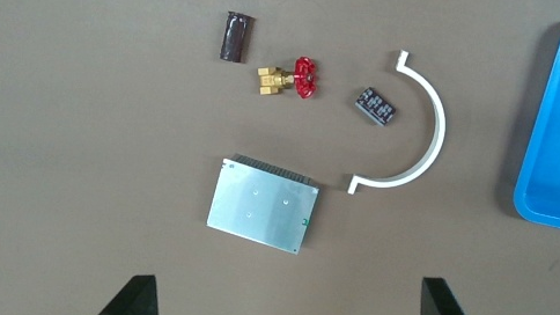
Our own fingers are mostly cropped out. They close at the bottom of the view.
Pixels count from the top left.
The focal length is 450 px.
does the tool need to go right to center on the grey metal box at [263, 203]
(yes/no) no
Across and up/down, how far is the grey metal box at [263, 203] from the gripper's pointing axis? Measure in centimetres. It's 6.2 cm to the left and 6.8 cm down in the gripper's frame.
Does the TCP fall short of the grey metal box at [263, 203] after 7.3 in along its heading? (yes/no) yes
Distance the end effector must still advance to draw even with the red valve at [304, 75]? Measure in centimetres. The red valve at [304, 75]: 39.8 cm.
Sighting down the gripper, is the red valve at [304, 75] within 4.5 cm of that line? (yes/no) no
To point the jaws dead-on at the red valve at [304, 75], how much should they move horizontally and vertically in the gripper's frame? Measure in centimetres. The sideways and vertical offset from the gripper's axis to the red valve at [304, 75] is 0.6 cm to the left and 9.7 cm up.
